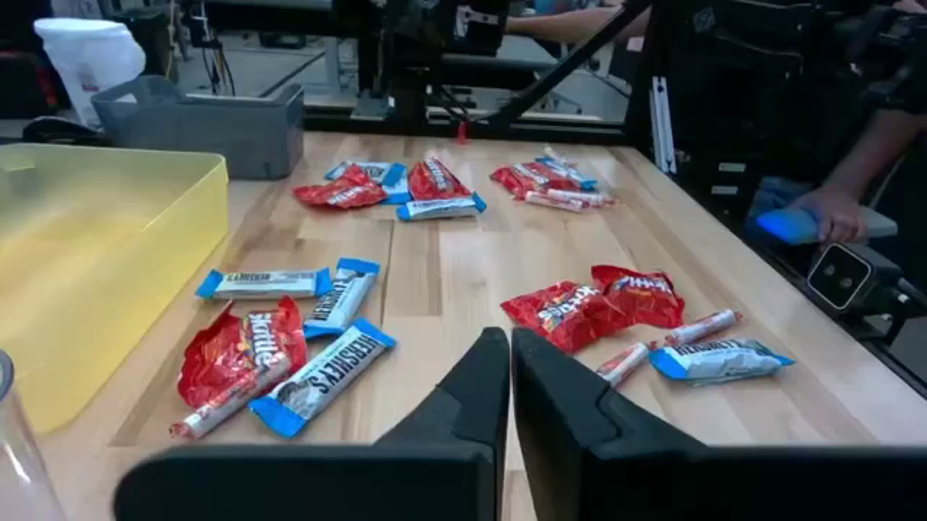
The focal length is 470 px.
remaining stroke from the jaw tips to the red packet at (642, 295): 9 inches.
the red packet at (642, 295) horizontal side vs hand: Right.
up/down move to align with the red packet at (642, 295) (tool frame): 4 inches down.
